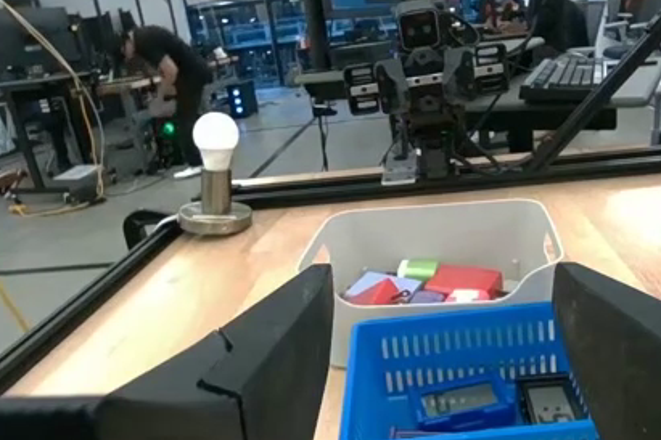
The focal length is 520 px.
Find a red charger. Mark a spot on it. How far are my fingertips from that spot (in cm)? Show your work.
Where the fingertips would meet: at (441, 281), depth ~ 11.0 cm
Red charger: at (455, 278), depth ~ 44.6 cm
Ahead = object depth - fingertip depth = 44.6 - 11.0 = 33.6 cm
Right of the fingertips ~ 4.3 cm
Down from the fingertips ~ 5.6 cm
Total distance = sqrt(ahead**2 + right**2 + down**2) = sqrt(33.6**2 + 4.3**2 + 5.6**2) = 34.3 cm
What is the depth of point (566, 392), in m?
0.322
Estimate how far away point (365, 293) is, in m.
0.420
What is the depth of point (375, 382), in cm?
33.8
